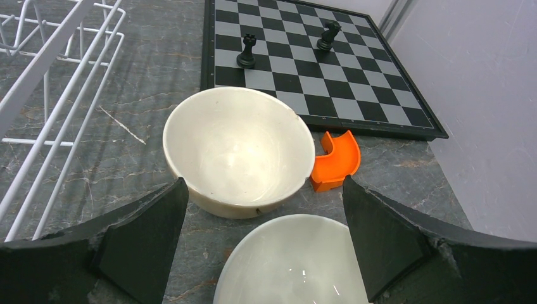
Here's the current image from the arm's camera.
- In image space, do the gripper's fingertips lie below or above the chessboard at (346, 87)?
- Below.
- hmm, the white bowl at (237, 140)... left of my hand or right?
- Left.
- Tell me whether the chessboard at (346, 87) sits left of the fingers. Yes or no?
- No.
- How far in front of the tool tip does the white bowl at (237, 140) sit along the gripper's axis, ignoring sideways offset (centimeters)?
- Approximately 9.3 centimeters.
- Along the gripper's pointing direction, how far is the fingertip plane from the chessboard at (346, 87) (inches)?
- Approximately 8.5 inches.
